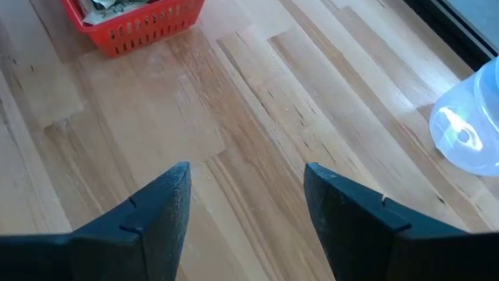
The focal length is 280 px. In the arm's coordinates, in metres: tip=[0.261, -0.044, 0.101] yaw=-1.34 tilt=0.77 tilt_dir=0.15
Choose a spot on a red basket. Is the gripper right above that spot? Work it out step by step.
Red basket: pixel (135, 29)
Where the gripper would land: (225, 209)
Offset right in the picture ≈ -0.076 m
Offset up in the picture ≈ 0.135 m
Picture right, in the arm's axes = (cos(yaw), sin(yaw)) = (cos(-1.34), sin(-1.34)) = (0.229, -0.973)
Picture up, in the arm's axes = (-sin(yaw), cos(yaw)) = (0.973, 0.229)
Move = offset right × picture right + offset up × picture up = -0.076 × (0.229, -0.973) + 0.135 × (0.973, 0.229) = (0.114, 0.105) m
New position = tip + move = (0.261, -0.044) + (0.114, 0.105) = (0.375, 0.061) m
Distance to move = √(0.114² + 0.105²) = 0.155 m
Lined up (within 0.02 m)? 0.155 ≥ 0.02, so no
